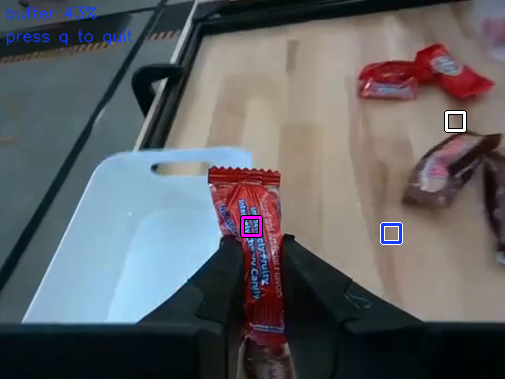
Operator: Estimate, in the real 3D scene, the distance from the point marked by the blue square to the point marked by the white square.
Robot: 15.1 cm
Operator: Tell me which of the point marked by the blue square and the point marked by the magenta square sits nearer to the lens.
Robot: the point marked by the magenta square
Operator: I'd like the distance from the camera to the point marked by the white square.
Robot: 35.5 cm
